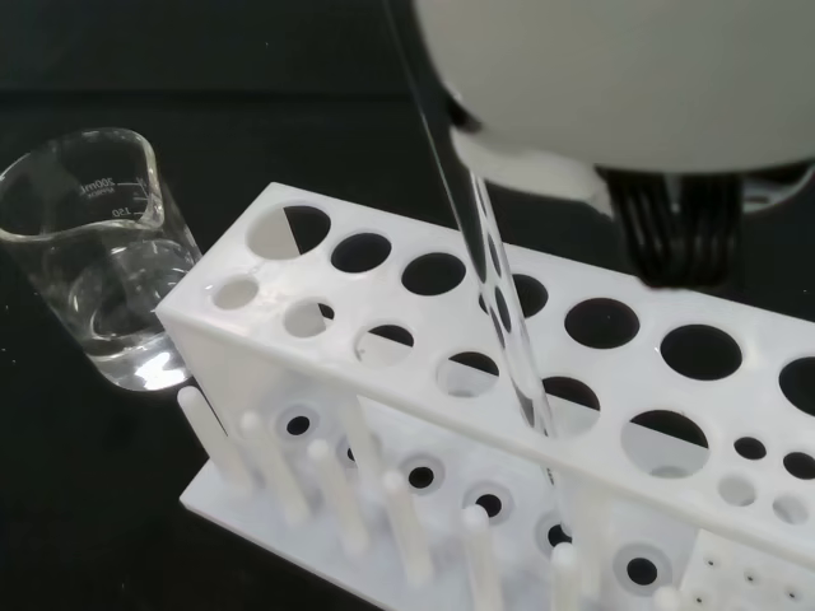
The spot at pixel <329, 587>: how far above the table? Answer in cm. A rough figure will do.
0
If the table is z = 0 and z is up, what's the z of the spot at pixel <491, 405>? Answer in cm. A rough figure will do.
9
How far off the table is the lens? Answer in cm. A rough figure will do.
27
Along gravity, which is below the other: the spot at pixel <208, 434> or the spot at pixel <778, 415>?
spot at pixel <208, 434>
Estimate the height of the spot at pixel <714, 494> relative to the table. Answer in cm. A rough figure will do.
9
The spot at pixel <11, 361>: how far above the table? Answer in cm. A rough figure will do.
0
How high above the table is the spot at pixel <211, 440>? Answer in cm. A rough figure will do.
5
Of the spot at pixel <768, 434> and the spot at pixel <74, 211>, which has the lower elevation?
spot at pixel <74, 211>
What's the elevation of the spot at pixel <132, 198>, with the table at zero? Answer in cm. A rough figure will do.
6
